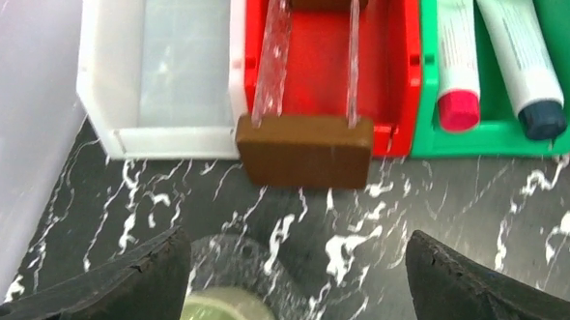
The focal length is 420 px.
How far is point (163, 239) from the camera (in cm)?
13.0
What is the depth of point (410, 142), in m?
0.313
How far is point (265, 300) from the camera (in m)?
0.346
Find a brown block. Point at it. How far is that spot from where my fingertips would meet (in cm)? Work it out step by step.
Where the fingertips would meet: pixel (296, 239), depth ≈ 14.9 cm
Brown block: pixel (303, 151), depth ≈ 23.7 cm
Ahead = object depth - fingertip depth = 23.7 - 14.9 = 8.8 cm
Right of the fingertips ≈ 0.3 cm
Down from the fingertips ≈ -3.9 cm
Distance = sqrt(ahead^2 + right^2 + down^2) = sqrt(8.8^2 + 0.3^2 + (-3.9)^2) = 9.6 cm
